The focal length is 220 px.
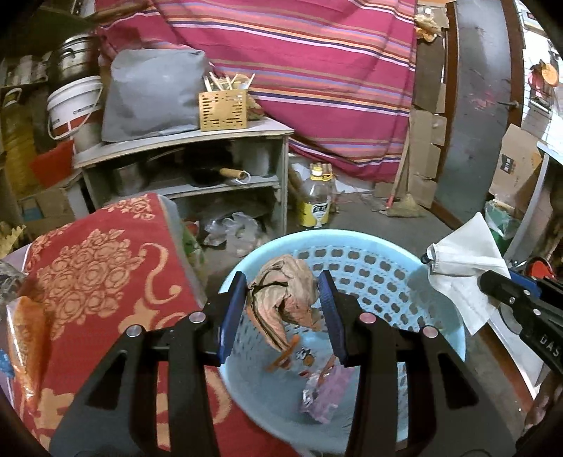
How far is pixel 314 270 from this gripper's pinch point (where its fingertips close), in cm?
16.8

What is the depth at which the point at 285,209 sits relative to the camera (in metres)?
0.806

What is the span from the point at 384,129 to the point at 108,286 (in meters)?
1.422

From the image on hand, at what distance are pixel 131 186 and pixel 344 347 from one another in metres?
0.874

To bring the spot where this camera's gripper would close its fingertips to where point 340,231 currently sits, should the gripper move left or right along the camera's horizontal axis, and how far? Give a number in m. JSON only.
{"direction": "right", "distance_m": 0.075}

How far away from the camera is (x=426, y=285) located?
8.31 inches

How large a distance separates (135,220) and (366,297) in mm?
387

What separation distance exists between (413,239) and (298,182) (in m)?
0.735

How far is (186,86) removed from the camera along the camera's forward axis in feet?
1.797

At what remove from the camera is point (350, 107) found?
999 mm

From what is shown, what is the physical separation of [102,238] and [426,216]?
1677 mm

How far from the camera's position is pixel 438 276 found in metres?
0.146

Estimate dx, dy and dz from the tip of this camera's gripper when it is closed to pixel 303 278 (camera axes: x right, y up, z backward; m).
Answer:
(0.013, 0.004, 0.011)

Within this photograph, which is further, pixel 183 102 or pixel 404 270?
pixel 183 102

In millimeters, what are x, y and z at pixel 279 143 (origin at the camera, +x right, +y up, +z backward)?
(-5, 262, -678)

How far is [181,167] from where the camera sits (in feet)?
2.794

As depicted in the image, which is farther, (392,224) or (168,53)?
(392,224)

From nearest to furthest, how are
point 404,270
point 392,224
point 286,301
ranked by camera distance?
point 286,301 < point 404,270 < point 392,224

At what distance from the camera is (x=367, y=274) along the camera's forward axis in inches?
10.97

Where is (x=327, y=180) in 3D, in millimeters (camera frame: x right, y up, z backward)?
(214, 200, -981)

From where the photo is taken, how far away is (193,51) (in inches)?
19.64

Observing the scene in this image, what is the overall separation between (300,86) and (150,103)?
0.667 metres

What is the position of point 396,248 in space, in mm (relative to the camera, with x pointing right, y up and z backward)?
(145, -31, -246)

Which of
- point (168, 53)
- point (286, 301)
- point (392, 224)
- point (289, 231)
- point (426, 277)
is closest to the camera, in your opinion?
point (286, 301)

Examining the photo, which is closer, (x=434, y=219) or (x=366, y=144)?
(x=366, y=144)

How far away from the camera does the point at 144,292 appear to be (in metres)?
0.193

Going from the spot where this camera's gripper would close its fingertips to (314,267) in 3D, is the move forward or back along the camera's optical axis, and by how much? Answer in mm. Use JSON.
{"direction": "forward", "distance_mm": 156}
